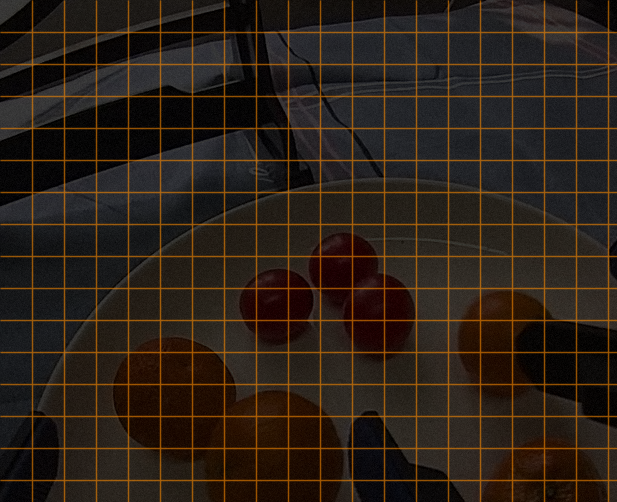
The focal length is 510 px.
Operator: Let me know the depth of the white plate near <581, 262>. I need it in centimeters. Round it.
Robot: 21 cm
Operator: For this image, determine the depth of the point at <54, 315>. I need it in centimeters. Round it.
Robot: 25 cm
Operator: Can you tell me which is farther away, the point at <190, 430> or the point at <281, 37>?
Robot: the point at <281, 37>
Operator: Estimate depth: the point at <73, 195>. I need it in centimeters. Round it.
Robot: 33 cm
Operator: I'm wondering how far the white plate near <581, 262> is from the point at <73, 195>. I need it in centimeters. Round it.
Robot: 31 cm
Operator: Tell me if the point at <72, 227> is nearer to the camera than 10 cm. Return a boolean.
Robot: false
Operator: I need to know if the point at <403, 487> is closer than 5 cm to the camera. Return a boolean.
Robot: false
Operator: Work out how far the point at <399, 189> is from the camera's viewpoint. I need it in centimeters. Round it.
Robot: 25 cm
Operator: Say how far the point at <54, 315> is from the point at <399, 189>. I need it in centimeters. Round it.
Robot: 19 cm
